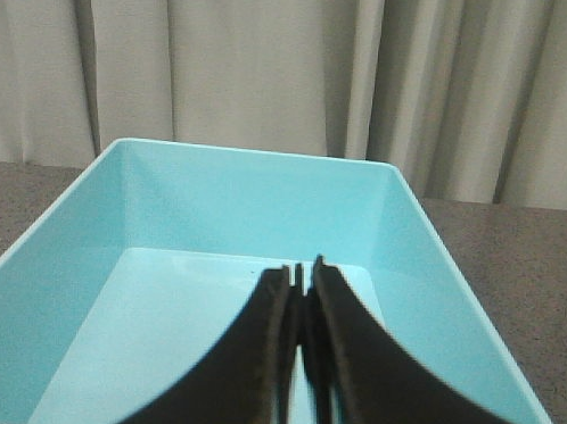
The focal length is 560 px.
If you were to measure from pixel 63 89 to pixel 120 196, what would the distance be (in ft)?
0.755

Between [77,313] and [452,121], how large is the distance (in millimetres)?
507

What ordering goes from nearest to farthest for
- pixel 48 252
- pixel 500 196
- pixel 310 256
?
pixel 48 252 < pixel 310 256 < pixel 500 196

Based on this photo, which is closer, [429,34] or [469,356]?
[469,356]

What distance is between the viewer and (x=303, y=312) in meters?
0.123

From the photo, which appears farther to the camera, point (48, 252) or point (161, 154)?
point (161, 154)

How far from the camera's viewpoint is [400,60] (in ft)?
2.158

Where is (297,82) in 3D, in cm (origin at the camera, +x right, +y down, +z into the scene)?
(1.7, -15.2, 64.6)

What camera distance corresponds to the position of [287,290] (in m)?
0.111

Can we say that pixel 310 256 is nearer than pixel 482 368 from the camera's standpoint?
No

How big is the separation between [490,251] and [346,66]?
0.877 ft

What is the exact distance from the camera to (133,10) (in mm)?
595

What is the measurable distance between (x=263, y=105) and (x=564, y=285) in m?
0.371

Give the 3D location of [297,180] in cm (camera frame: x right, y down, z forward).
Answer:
(1.2, -2.8, 48.6)

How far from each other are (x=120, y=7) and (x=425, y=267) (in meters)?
0.435

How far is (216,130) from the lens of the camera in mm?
684

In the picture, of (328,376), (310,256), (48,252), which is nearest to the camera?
(328,376)

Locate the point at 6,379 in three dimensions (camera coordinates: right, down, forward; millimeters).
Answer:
(-138, 83, 291)

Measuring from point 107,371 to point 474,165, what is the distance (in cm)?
50.9

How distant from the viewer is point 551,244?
615mm

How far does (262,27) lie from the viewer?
618 millimetres

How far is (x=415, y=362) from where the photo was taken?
0.266ft

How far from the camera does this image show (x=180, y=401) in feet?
0.230
